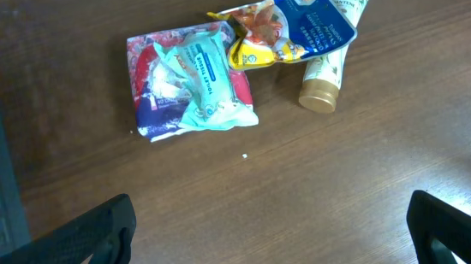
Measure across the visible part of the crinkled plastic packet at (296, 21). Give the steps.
True size ≈ 14.8 cm
Opposite edges: (230, 48), (335, 6)
Size in pixels = sqrt((335 - 230)^2 + (48 - 6)^2) = 113 px
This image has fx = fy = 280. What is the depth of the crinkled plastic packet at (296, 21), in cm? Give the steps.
Distance = focal length * true size / size in pixels = 280 * 14.8 / 113 = 36.7 cm
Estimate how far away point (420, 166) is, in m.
0.374
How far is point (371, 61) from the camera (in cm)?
40.0
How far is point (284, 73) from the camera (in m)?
0.389
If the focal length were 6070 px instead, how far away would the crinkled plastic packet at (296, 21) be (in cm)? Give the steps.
Distance = focal length * true size / size in pixels = 6070 * 14.8 / 113 = 795.0 cm
